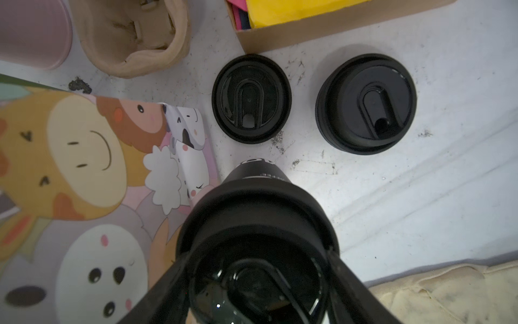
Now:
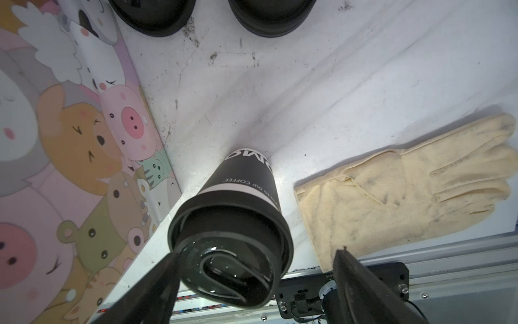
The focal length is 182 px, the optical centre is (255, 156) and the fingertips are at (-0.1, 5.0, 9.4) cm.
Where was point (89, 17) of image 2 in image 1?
[189, 132]
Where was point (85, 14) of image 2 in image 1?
[186, 131]
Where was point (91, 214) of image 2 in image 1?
out of view
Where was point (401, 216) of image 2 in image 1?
out of view
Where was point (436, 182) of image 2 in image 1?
out of view
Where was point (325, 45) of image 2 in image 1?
[404, 163]
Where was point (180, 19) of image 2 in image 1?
[272, 134]
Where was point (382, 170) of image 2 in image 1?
[462, 287]
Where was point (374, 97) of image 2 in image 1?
[452, 212]
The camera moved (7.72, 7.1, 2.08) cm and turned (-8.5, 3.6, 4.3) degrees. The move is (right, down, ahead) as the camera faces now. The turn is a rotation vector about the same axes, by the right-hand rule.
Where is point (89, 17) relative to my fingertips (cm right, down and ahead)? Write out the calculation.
In image 1: (189, 132)
Lens distortion: small
Corrected for the turn = (189, 132) rotated by (8.5, -3.6, -4.3) degrees = (171, 109)
Parallax in y = 109 - 17 = 92 px
Pixels from centre = 109 - 156 = -47 px
Depth = (focal length * move down - pixels from centre * move ahead) / parallax = (182 * 7.1 - (-47) * 2.08) / 92 = (1292.2 - (-97.76)) / 92 = 1389.96 / 92 = 15.1 cm
Right of the camera: about -13.8 cm
Down from the camera: about -10.9 cm
Offset = (right, down, depth) - fingertips = (-13.8, -10.9, 15.1) - (-0.1, 5.0, 9.4) = (-13.7, -15.9, 5.7) cm
Would the fingertips close on that exact spot? no
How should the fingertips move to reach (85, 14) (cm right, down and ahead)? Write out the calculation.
In image 1: (186, 131)
Lens distortion: small
Corrected for the turn = (186, 131) rotated by (8.5, -3.6, -4.3) degrees = (167, 108)
Parallax in y = 108 - 14 = 94 px
Pixels from centre = 108 - 156 = -48 px
Depth = (focal length * move down - pixels from centre * move ahead) / parallax = (182 * 7.1 - (-48) * 2.08) / 94 = (1292.2 - (-99.84)) / 94 = 1392.04 / 94 = 14.8 cm
Right of the camera: about -13.9 cm
Down from the camera: about -10.8 cm
Offset = (right, down, depth) - fingertips = (-13.9, -10.8, 14.8) - (-0.1, 5.0, 9.4) = (-13.8, -15.8, 5.4) cm
Would the fingertips close on that exact spot? no
